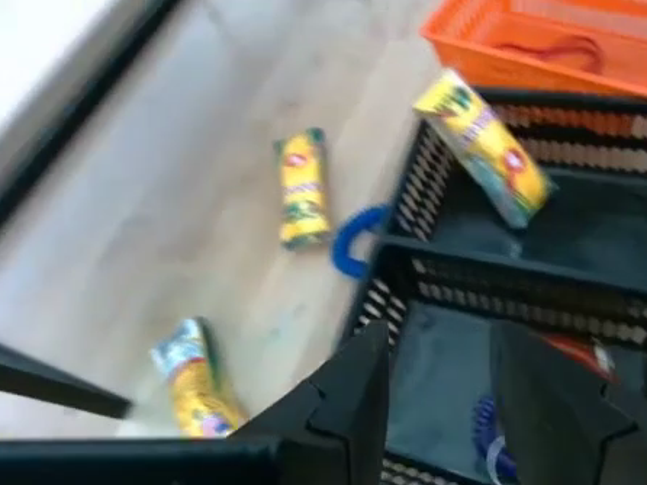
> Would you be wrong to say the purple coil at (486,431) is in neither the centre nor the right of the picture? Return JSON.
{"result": "yes"}
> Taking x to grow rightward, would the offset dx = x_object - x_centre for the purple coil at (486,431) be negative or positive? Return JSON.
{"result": "positive"}
